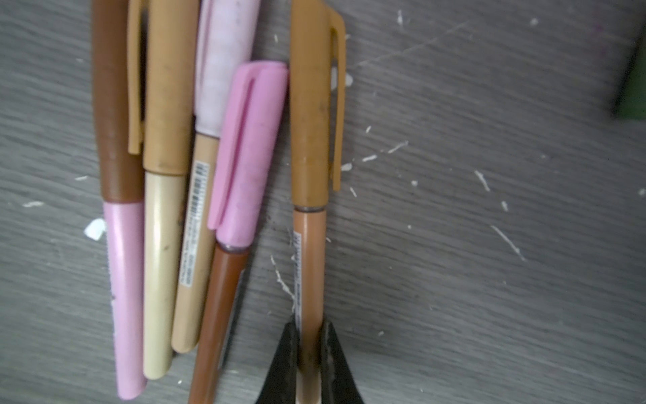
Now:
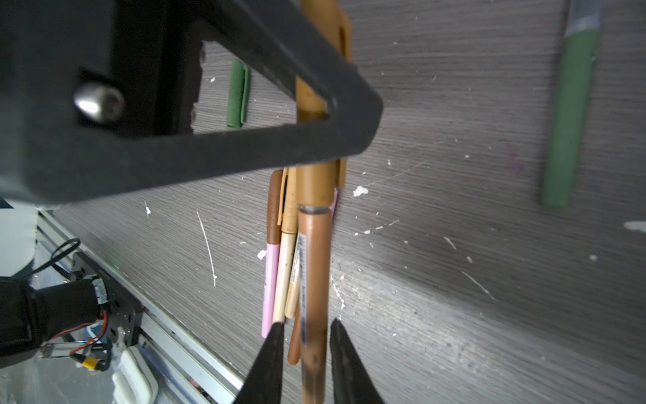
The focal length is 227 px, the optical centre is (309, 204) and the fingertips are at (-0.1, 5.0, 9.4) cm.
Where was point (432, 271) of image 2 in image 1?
[450, 229]
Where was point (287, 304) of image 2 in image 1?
[175, 329]
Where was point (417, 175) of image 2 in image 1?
[449, 51]
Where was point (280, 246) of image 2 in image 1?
[145, 207]
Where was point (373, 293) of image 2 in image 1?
[350, 276]
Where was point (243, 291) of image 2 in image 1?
[57, 312]
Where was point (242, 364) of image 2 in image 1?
out of view
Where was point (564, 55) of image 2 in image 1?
out of view
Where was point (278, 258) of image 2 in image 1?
[141, 235]
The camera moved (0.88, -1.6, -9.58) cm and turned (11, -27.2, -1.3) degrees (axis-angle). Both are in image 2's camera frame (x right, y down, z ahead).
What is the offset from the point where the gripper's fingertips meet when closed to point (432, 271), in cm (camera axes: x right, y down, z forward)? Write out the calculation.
In image 1: (450, 229)
Lens distortion: small
Without the rotation = (450, 229) rotated by (-11, 27.2, 1.3) degrees = (707, 317)
Shift in x = 707 − 432 = 275 px
Pixels from centre = 707 − 309 = 398 px
Depth = (focal length × move right − pixels from centre × move ahead) ÷ shift = (227 × 0.88 − 398 × (-9.58)) ÷ 275 = (199.76 − (-3812.84)) ÷ 275 = 4012.6 ÷ 275 = 14.6 cm
Right of the camera ≈ 8.0 cm
Down from the camera ≈ 4.1 cm
From the fingertips = (right, down, depth) − fingertips = (8.0, 4.1, 14.6) − (-0.1, 5.0, 9.4) = (8.1, -0.9, 5.2) cm
Between the fingers? no
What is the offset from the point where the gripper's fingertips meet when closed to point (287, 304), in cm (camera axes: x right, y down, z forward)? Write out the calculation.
In image 1: (175, 329)
Lens distortion: small
Without the rotation = (175, 329) rotated by (-11, 27.2, 1.3) degrees = (285, 366)
Shift in y = 366 − 304 = 62 px
Pixels from centre = 366 − 204 = 162 px
Depth = (focal length × move down − pixels from centre × move ahead) ÷ shift = (227 × (-1.6) − 162 × (-9.58)) ÷ 62 = (-363.2 − (-1551.96)) ÷ 62 = 1188.76 ÷ 62 = 19.2 cm
Right of the camera ≈ -1.8 cm
Down from the camera ≈ 8.0 cm
From the fingertips = (right, down, depth) − fingertips = (-1.8, 8.0, 19.2) − (-0.1, 5.0, 9.4) = (-1.7, 3.0, 9.8) cm
Between the fingers? no
